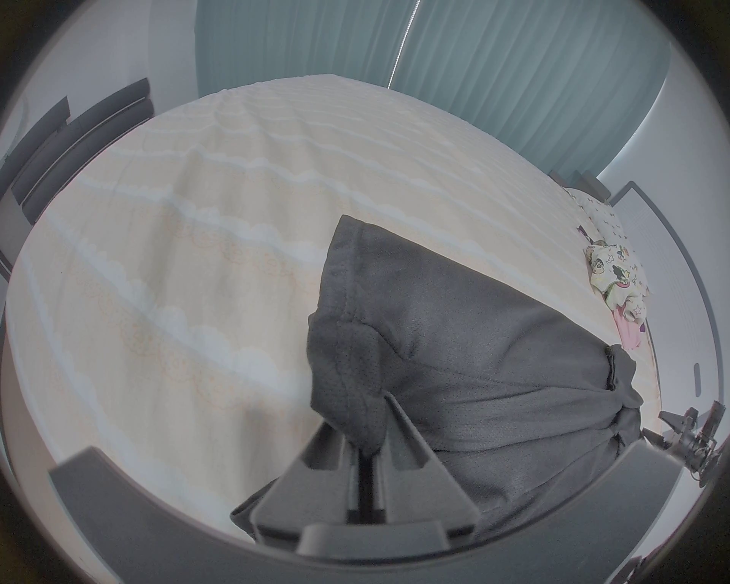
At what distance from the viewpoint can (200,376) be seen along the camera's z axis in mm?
75

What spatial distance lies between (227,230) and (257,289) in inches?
2.15

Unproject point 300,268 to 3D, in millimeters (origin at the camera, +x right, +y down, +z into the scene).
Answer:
(-38, -14, 117)

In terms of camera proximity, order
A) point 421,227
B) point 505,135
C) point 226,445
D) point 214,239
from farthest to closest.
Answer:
1. point 505,135
2. point 421,227
3. point 214,239
4. point 226,445

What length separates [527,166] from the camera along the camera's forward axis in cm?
64.8

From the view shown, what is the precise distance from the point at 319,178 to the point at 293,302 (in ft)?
0.408

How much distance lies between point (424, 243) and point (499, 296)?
82 mm

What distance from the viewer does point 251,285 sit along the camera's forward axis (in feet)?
0.342

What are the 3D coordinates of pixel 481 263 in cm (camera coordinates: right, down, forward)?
(11.0, -2.6, 16.6)

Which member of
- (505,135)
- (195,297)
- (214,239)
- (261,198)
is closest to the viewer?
(195,297)

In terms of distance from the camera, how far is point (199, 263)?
10.1 cm

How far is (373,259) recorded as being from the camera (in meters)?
0.132

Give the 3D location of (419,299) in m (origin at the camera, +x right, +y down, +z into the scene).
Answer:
(0.038, 0.005, 0.133)

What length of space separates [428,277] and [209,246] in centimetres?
15.5

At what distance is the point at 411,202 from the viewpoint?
0.597 feet

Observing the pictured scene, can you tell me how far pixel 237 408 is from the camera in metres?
0.074

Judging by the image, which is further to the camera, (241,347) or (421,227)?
(421,227)

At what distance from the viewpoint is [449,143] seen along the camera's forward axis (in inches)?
13.53

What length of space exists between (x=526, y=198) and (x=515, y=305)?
0.358m

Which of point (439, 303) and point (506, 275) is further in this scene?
point (506, 275)

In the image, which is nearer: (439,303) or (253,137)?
(439,303)

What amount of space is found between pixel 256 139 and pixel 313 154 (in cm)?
8.1

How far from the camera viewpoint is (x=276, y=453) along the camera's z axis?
0.069 m
